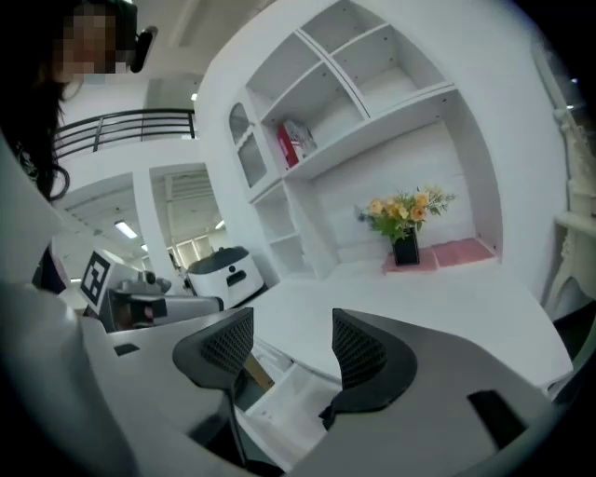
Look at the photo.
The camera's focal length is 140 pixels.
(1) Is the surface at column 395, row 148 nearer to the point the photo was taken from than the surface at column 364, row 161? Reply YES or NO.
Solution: YES
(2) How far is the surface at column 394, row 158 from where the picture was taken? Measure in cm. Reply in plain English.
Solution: From where the picture was taken, the surface at column 394, row 158 is about 47.7 cm away.
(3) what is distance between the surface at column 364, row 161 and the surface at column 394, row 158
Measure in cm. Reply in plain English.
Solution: The straight-line distance between the surface at column 364, row 161 and the surface at column 394, row 158 is 13.2 cm.
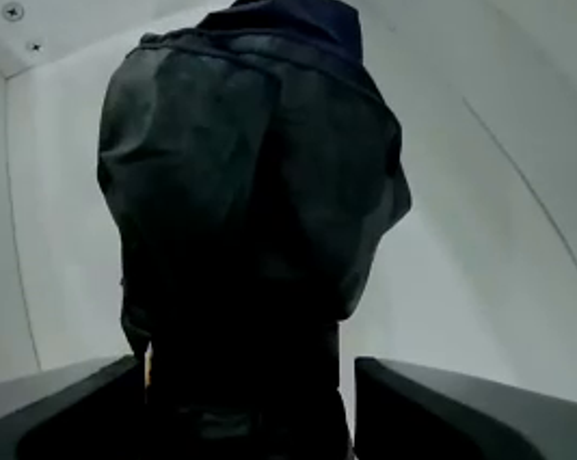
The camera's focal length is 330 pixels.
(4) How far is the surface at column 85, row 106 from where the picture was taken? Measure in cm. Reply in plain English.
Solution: From where the picture was taken, the surface at column 85, row 106 is about 18.8 cm away.
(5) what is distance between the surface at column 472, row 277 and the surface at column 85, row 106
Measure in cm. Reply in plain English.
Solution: The straight-line distance between the surface at column 472, row 277 and the surface at column 85, row 106 is 26.8 cm.
